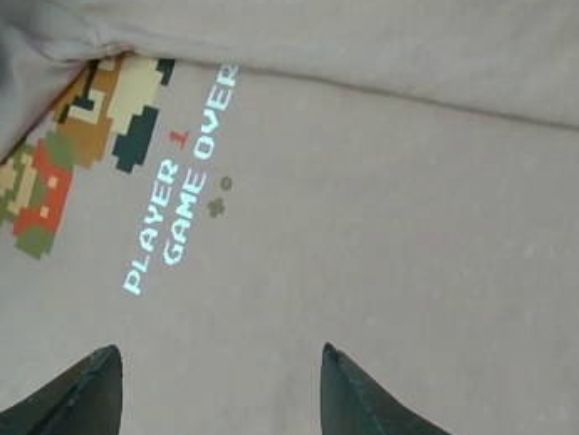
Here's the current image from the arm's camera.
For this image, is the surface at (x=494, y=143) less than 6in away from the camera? no
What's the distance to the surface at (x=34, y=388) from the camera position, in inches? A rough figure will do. 16in
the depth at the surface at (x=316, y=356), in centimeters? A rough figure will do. 31cm
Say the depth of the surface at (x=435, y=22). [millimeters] 305mm
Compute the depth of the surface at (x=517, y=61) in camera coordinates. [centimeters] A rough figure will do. 28cm
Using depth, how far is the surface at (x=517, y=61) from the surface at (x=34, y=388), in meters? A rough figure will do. 0.33m
